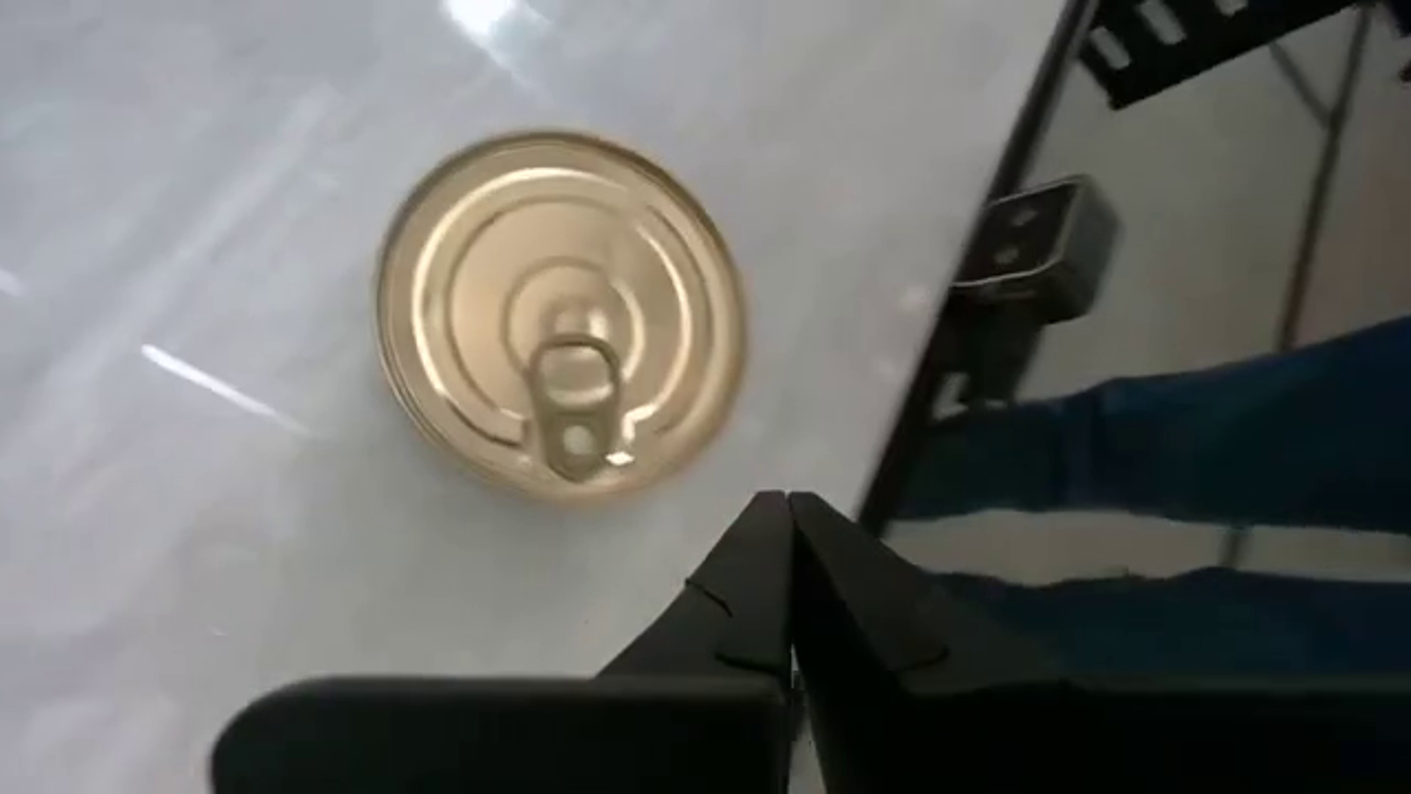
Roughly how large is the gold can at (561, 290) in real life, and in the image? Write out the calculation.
Real size ~ 8.4 cm
Endpoints: (561, 133), (561, 501)
Size in the image = 501 - 133 = 368 px
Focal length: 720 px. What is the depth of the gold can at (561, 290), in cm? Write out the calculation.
Depth = focal length * real size / size in the image = 720 * 8.4 / 368 = 16.4 cm
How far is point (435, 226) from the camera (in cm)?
15.3
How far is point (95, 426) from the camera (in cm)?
15.8
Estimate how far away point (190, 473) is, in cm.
16.5
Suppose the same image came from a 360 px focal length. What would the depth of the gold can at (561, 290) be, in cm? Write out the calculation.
Depth = focal length * real size / size in the image = 360 * 8.4 / 368 = 8.2 cm
